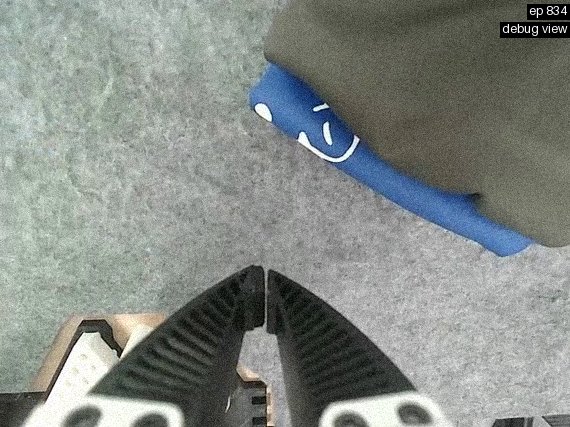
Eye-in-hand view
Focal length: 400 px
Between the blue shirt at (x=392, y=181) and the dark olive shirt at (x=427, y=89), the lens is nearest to the dark olive shirt.
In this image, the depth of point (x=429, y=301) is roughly 26.6 centimeters.
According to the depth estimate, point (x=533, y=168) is 14.9 centimeters from the camera.
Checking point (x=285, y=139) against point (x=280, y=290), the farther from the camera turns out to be point (x=285, y=139).
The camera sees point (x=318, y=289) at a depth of 25.6 centimeters.
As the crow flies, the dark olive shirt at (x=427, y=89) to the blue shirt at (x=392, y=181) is 4.4 centimeters.
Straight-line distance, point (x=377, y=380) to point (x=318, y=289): 17.3 centimeters.
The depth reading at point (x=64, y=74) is 20.5 centimeters.
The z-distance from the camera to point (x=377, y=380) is 8.3 centimeters.
